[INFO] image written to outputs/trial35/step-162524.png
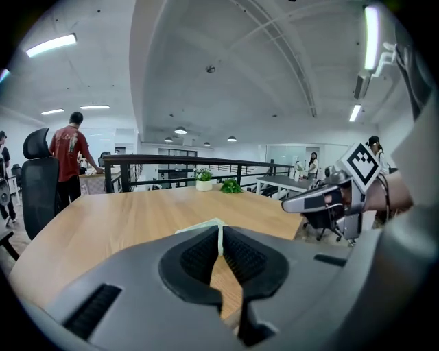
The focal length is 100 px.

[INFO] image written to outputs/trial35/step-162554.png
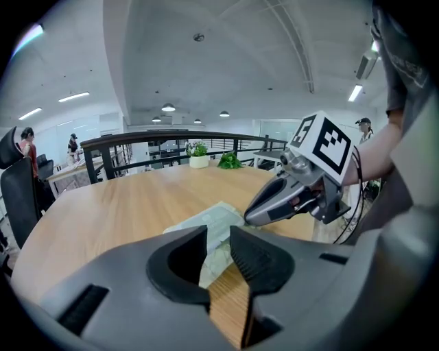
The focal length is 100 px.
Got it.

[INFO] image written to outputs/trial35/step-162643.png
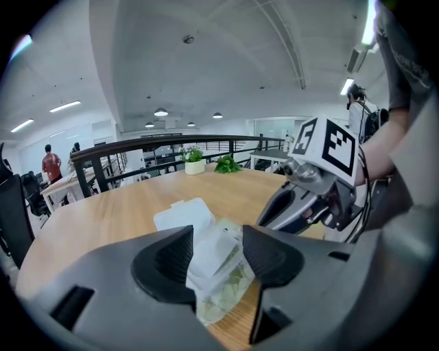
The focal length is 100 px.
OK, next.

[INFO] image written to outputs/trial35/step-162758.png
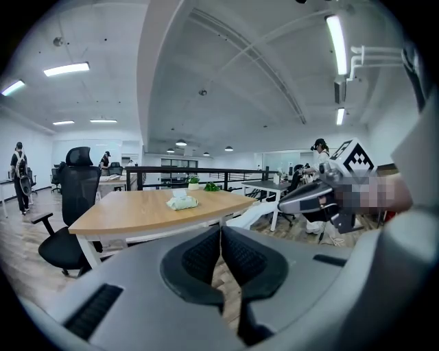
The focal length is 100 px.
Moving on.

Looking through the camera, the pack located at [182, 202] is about 597 mm away.
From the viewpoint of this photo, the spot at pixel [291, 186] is 1727 mm away.
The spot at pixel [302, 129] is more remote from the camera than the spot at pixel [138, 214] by 3713 mm.
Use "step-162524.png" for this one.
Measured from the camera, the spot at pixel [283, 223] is 372 mm away.
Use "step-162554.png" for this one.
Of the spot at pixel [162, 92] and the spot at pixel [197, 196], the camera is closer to the spot at pixel [197, 196].
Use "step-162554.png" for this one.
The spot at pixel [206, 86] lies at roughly 3568 mm from the camera.
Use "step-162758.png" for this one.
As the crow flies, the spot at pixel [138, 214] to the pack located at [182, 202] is 259 mm.
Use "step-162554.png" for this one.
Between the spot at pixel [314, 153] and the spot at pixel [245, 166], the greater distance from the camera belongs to the spot at pixel [245, 166].
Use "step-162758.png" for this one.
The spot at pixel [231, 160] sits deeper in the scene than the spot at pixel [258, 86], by 4373 mm.
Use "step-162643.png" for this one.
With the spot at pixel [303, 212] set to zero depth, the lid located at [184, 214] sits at 60 mm.
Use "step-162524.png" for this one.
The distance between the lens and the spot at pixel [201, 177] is 765 mm.
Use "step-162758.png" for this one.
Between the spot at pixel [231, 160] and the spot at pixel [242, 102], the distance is 3900 mm.
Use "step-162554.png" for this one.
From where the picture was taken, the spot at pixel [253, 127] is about 5330 mm away.
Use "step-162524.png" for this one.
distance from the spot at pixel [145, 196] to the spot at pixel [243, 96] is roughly 4331 mm
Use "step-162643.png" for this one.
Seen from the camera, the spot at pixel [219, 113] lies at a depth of 5323 mm.
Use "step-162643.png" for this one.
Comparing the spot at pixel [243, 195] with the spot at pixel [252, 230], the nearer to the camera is the spot at pixel [252, 230].
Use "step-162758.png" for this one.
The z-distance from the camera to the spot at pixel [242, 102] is 3437 mm.
